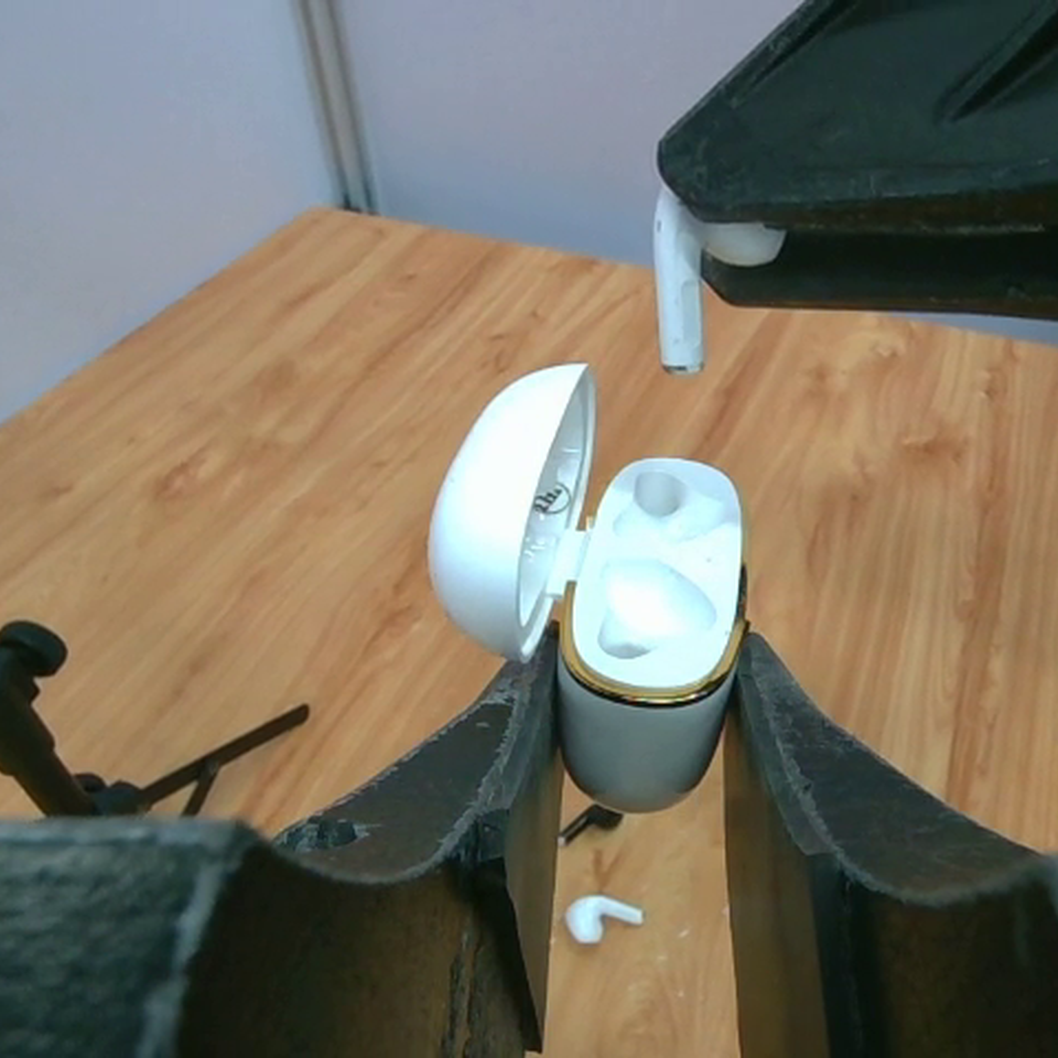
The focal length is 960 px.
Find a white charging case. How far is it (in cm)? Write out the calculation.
Location: (644, 567)
Edges: (484, 410), (722, 722)
Apparent size = sqrt((722 - 484)^2 + (722 - 410)^2) = 392 px
Real size ≈ 4.9 cm
Distance = focal length * real size / apparent size = 960 * 4.9 / 392 = 12.0 cm
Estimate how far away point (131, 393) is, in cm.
66.2
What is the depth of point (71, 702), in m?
0.473
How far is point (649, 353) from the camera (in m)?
0.706
